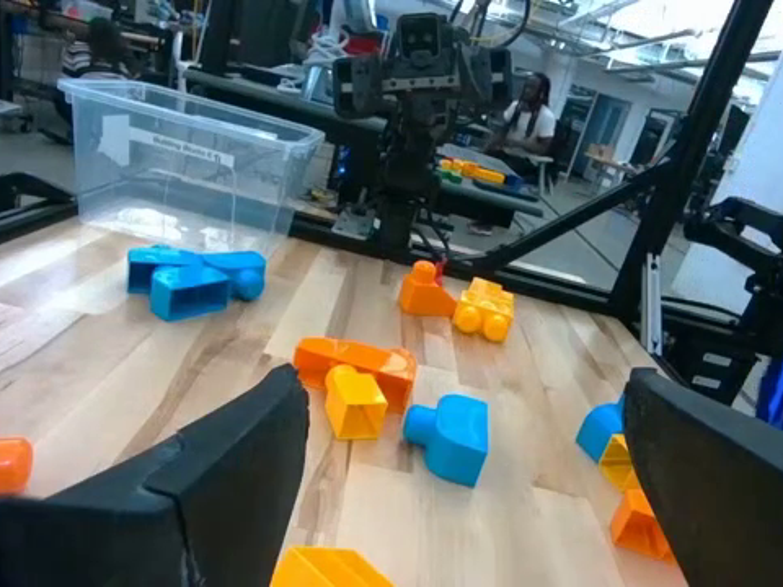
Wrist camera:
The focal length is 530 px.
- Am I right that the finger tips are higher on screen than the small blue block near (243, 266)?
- No.
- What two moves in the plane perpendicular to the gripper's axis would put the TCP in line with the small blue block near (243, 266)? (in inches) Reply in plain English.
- Aligning the claw with the small blue block near (243, 266) in the gripper frame takes 7.2 in left and 3.6 in down.
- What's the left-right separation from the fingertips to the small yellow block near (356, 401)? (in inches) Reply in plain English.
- Relative to the jaws, the side-to-side position of the small yellow block near (356, 401) is 2.2 in left.
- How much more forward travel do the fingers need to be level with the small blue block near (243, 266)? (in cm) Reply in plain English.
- Only counting the approach direction, the small blue block near (243, 266) is forward of the fingertip plane by 39.7 cm.
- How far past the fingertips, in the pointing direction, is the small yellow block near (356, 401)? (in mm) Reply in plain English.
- Along the gripper's pointing direction, the small yellow block near (356, 401) lies ahead of the fingertips by 218 mm.
